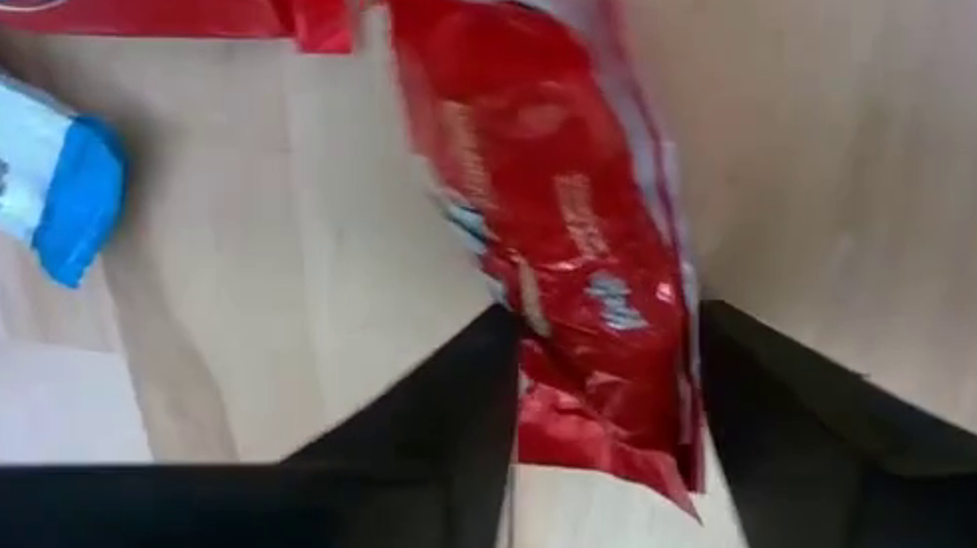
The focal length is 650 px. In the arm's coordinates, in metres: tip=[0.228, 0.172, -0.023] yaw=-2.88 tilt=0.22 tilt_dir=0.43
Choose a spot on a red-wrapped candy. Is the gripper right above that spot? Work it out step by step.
Red-wrapped candy: pixel (576, 249)
Going straight down, the gripper lands at: (625, 334)
Offset right in the image ≈ -0.005 m
Offset up in the image ≈ 0.025 m
Image right, in the arm's axes = (cos(yaw), sin(yaw)) = (cos(-2.88), sin(-2.88)) = (-0.966, -0.259)
Image up, in the arm's axes = (-sin(yaw), cos(yaw)) = (0.259, -0.966)
Move = offset right * image right + offset up * image up = -0.005 * (-0.966, -0.259) + 0.025 * (0.259, -0.966) = (0.011, -0.023) m
Target = tip + move = (0.228, 0.172) + (0.011, -0.023) = (0.239, 0.149) m
Length of the move = sqrt(0.011^2 + (-0.023)^2) = 0.025 m
Lined up (within 0.02 m)? 0.025 >= 0.02, so no
